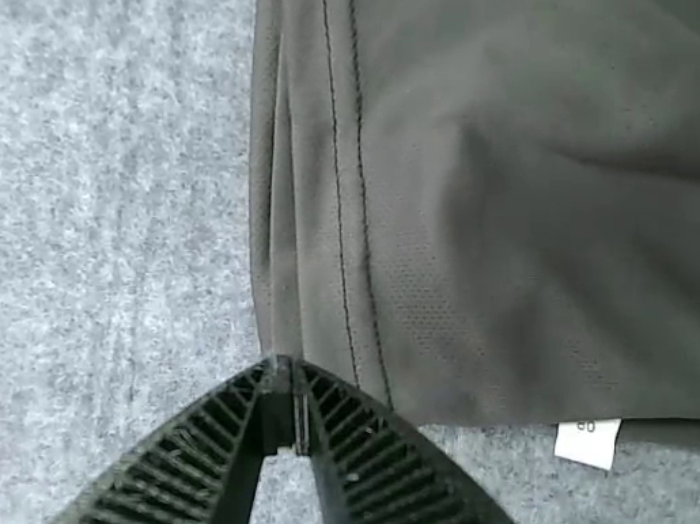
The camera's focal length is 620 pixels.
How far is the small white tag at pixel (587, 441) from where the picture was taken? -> Estimated at 16.4 cm.
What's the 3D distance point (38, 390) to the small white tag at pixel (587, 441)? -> 14.9 cm
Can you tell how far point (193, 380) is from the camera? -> 16.5 cm or so.
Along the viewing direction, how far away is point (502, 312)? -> Close to 15.7 cm.
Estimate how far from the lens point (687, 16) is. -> That's 15.6 cm.
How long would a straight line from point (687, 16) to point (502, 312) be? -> That's roughly 8.4 cm.
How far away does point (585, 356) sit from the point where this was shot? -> About 16.1 cm.
